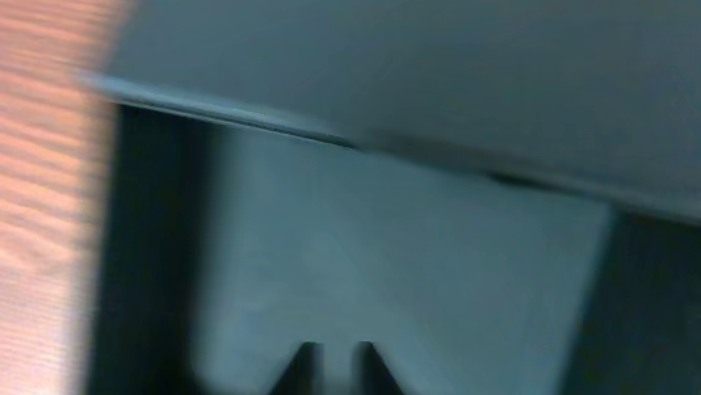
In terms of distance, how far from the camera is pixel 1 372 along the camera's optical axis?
0.219 m

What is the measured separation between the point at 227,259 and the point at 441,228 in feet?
0.332

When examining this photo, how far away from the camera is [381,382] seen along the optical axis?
0.235 ft

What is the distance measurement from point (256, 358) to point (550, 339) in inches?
5.55

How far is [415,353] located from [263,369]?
0.076 meters

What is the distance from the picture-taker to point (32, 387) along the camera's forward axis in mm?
220

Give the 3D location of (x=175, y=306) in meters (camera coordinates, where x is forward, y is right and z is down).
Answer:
(0.201, -0.085, 0.053)

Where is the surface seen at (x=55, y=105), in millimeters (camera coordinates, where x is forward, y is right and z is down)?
(201, -143, -44)

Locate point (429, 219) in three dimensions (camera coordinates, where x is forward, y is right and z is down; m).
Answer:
(0.194, 0.035, 0.010)

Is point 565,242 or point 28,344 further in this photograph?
point 28,344

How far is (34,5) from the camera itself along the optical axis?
0.196 metres

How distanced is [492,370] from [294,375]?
0.158 metres

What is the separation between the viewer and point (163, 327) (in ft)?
0.659

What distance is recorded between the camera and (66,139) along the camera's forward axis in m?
0.203

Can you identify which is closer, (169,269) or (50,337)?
(169,269)

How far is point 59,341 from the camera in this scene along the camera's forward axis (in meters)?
0.216

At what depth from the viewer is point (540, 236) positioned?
192 millimetres

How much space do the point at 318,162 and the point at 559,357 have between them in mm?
146

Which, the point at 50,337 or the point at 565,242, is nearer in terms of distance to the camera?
the point at 565,242

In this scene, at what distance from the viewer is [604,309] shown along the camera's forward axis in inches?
7.53

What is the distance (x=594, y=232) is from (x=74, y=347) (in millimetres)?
263
